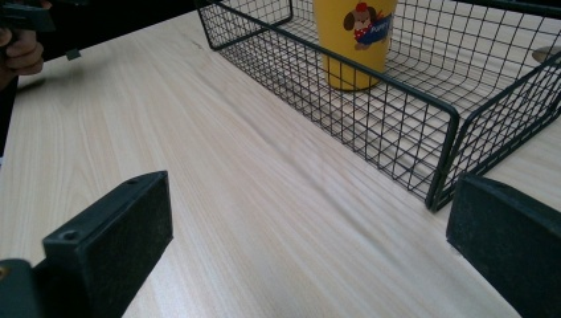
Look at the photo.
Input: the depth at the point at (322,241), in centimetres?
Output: roughly 18.1 cm
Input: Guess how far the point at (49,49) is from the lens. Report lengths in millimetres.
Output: roughly 574 mm
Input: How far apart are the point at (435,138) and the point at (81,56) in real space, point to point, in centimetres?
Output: roughly 56.8 cm
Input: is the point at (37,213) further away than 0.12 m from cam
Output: yes
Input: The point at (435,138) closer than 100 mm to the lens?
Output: no
